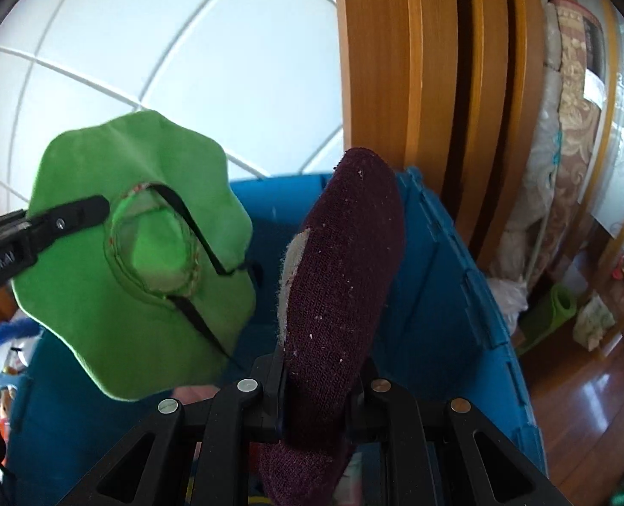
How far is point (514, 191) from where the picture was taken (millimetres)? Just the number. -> 532
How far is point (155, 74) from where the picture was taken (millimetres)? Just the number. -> 387
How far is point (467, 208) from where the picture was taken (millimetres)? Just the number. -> 574
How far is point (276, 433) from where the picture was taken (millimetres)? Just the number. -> 61
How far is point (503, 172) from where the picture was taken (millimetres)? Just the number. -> 507
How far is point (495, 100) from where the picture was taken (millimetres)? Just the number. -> 389
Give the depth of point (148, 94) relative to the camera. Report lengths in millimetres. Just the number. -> 411
